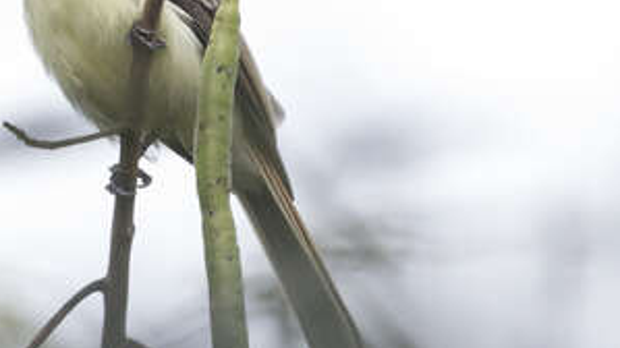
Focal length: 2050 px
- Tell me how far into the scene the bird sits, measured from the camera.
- about 65.0 centimetres
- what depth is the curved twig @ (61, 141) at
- about 52.2 centimetres
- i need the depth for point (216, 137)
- about 40.2 centimetres
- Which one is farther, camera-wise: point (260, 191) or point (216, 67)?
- point (260, 191)
